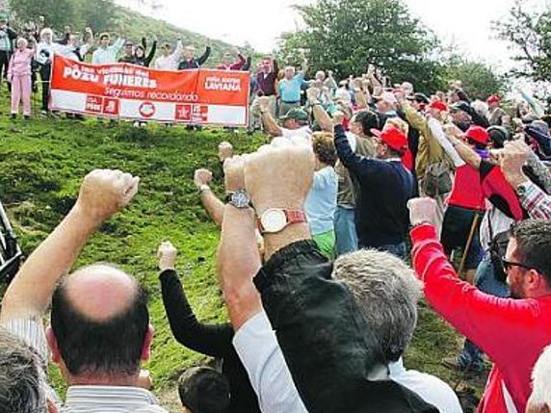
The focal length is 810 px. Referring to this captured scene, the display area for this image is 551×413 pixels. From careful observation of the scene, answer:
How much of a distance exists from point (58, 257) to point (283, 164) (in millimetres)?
1347

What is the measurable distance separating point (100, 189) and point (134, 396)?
99 cm

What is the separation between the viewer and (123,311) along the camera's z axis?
228 cm

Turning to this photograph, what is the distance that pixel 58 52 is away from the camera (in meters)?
17.1

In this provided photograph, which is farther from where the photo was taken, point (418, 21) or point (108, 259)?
point (418, 21)

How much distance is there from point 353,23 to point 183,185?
21.4m

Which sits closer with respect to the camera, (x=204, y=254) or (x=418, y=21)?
(x=204, y=254)

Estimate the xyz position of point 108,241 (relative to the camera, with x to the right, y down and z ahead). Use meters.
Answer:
(-2.26, 0.47, 10.78)

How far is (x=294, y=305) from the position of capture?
1.67m

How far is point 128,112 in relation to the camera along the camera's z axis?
632 inches

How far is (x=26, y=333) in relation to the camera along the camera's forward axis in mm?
2734

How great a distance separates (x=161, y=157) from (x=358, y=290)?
11849 mm

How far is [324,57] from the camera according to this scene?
3221cm

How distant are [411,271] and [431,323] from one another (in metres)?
4.91

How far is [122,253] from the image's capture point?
34.1 feet

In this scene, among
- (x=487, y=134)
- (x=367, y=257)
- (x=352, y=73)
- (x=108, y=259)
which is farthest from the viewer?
(x=352, y=73)

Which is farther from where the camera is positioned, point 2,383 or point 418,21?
point 418,21

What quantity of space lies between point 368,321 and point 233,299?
535 millimetres

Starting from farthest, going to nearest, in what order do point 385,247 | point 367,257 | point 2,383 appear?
1. point 385,247
2. point 367,257
3. point 2,383

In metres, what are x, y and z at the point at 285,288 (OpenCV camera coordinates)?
(0.02, 0.17, 1.69)

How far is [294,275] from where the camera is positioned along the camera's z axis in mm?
1705

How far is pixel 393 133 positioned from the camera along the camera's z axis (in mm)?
6675

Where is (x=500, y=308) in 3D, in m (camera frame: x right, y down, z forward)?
(0.84, 0.38, 3.05)
